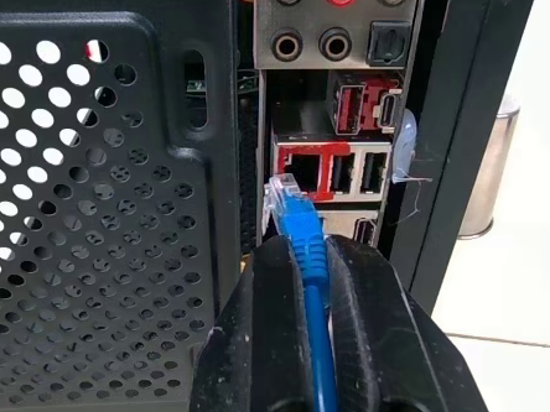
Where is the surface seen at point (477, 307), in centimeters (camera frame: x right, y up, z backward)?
(10.4, -5.2, -25.6)

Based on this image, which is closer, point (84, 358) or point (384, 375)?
point (384, 375)

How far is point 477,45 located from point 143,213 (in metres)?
0.096

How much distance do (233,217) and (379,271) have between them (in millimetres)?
68

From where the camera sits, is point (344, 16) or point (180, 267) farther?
point (180, 267)

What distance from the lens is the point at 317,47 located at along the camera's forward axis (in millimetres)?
118

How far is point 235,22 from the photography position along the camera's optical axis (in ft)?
0.365

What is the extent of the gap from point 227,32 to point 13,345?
4.97 inches

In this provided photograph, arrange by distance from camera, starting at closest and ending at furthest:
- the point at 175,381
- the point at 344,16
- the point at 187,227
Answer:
1. the point at 344,16
2. the point at 187,227
3. the point at 175,381

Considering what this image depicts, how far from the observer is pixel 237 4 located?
112 millimetres

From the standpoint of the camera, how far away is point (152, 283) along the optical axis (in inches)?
5.94

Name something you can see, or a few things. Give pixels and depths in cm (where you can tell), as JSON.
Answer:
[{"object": "red-framed network port", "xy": [302, 173], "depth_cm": 14.0}, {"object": "blue ethernet cable", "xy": [316, 330]}]

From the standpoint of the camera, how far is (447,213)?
0.150 meters

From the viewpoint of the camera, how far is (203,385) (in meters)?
0.062

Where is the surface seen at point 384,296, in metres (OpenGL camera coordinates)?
(0.016, -0.013, -0.073)

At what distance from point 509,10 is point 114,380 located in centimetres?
16.9

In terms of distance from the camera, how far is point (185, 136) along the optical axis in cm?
12.5

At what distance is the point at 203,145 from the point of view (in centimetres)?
12.7
